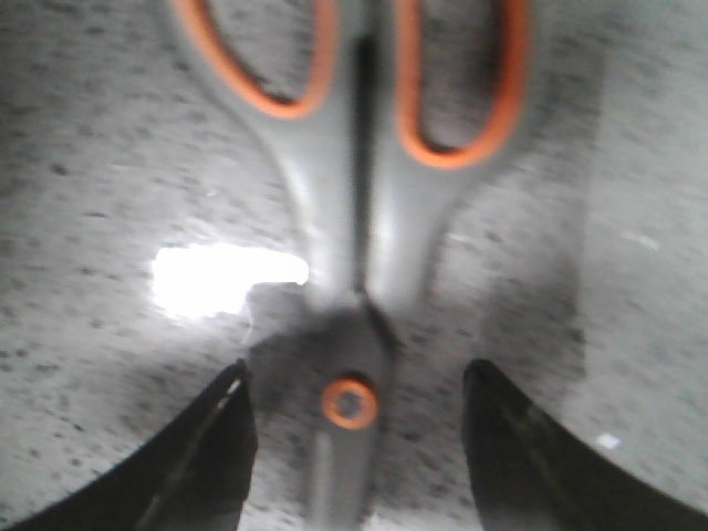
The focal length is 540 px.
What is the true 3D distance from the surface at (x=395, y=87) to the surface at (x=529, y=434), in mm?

72 mm

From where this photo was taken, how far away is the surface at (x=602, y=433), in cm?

13.1 cm

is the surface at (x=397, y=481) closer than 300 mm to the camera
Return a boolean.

true

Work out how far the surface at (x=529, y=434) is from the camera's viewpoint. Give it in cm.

8.4 cm

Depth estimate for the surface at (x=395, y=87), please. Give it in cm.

11.4 cm

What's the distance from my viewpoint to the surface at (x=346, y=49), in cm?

11.3 cm

